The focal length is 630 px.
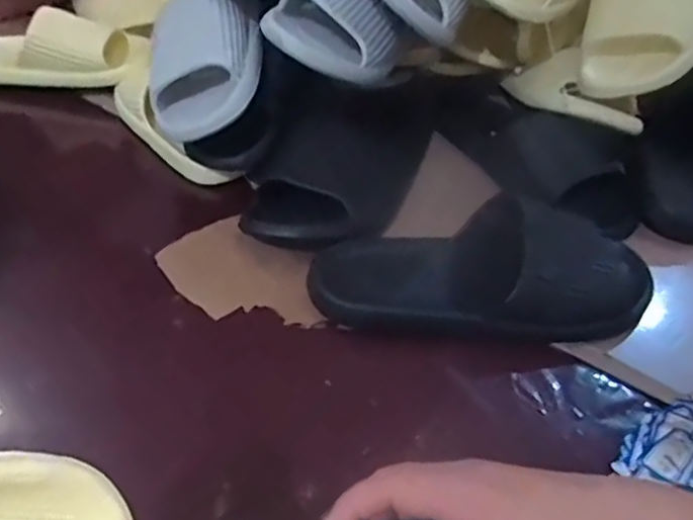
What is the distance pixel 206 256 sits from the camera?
52.9 cm

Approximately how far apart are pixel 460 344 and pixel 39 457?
12.38 inches

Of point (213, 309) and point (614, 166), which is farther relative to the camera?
point (614, 166)

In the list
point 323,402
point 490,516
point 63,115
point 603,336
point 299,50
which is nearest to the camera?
point 490,516

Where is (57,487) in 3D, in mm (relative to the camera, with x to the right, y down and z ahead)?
(-104, 81, 226)

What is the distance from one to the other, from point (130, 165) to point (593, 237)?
46.0 centimetres

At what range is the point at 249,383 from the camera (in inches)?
17.50

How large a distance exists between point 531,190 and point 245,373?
325 millimetres

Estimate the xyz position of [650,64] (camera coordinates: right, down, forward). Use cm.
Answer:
(26.9, -17.3, 55.9)

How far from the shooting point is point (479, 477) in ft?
0.944

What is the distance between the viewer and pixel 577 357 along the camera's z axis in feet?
1.580

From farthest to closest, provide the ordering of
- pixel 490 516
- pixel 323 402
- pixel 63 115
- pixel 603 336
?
1. pixel 63 115
2. pixel 603 336
3. pixel 323 402
4. pixel 490 516

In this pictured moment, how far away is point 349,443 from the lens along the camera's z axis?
412mm

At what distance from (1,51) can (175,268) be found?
1.324 feet

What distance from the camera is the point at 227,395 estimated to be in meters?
0.433

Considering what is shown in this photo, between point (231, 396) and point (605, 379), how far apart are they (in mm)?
273

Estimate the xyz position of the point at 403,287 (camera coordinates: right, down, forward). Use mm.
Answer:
(45, 22, 499)

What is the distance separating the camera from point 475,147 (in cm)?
63.7

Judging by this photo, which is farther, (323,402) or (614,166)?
(614,166)

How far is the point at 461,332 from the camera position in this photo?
18.77 inches

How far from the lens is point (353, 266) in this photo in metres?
0.501

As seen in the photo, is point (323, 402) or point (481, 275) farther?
point (481, 275)

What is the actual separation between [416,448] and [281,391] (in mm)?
102
